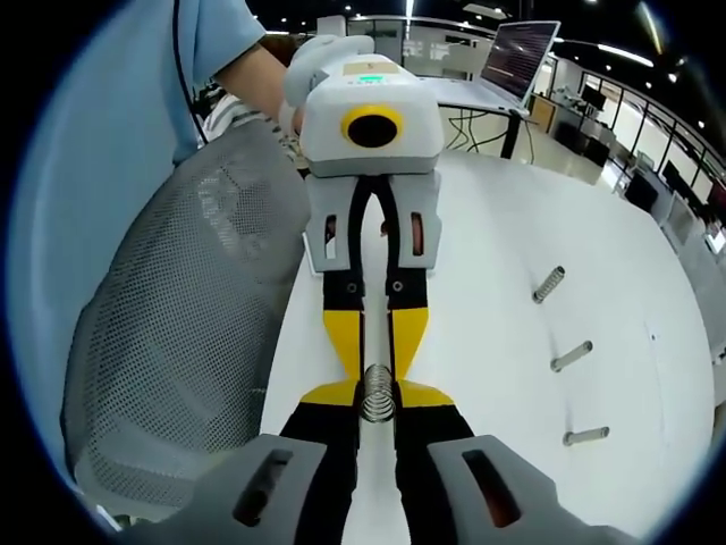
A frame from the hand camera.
camera depth of the spot at pixel <347, 98> (centimeters) ... 7.9
the spot at pixel <175, 312> z-depth (centimeters) ... 15.4
farther target (the spot at pixel <360, 108>, the spot at pixel <238, 241>) ... spot at pixel <238, 241>
